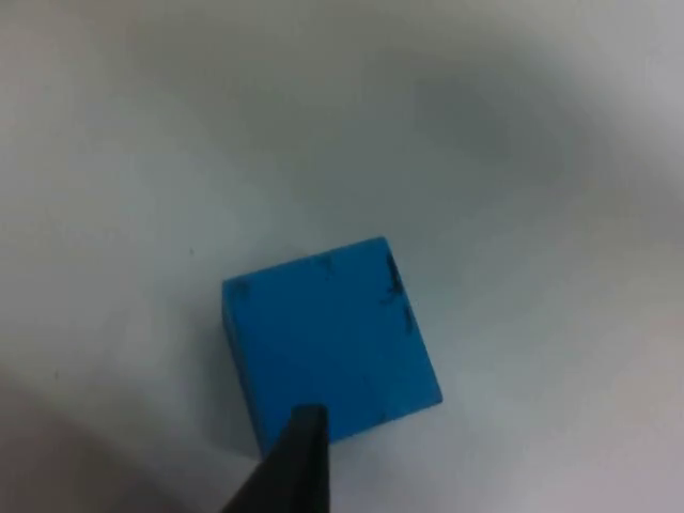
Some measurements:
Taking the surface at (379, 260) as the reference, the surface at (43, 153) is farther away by 4.5 centimeters.
